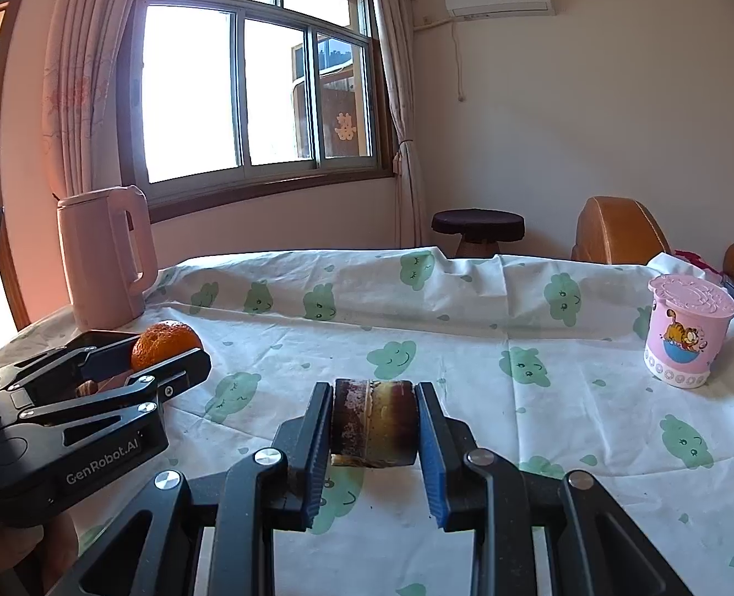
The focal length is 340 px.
Prompt: Of the two, the brown chunk at <375, 421> and the cloth at <476, 322>, which one is farther back?
(1) the brown chunk
(2) the cloth
Response: 2

Prompt: What's the range from the camera to point <142, 318>?
(1) 94.1 cm
(2) 45.3 cm
Response: 2

Prompt: How far away does point <346, 121> sit from the point where this was shot?
(1) 110.9 cm
(2) 205.9 cm
(3) 382.5 cm
Response: 2

Prompt: Estimate the distance from the camera to point <461, 84>.
(1) 123.4 cm
(2) 603.9 cm
(3) 355.7 cm
(4) 209.5 cm
Response: 4

Prompt: What's the depth of point <260, 170> in this frame?
(1) 152.7 cm
(2) 100.8 cm
(3) 66.5 cm
(4) 231.2 cm
Response: 1

Prompt: Which object, point <452, 166> or point <358, 278>, has more distance to the camera?
(1) point <358, 278>
(2) point <452, 166>
Response: 2

Prompt: In three-dimensional space, how far apart are the brown chunk at <375, 421> and the cloth at <476, 322>?
(1) 27.5 cm
(2) 18.1 cm
(3) 11.8 cm
(4) 7.8 cm
Response: 1

Prompt: Estimate depth: point <541, 371>.
(1) 58.3 cm
(2) 123.6 cm
(3) 27.5 cm
Response: 3

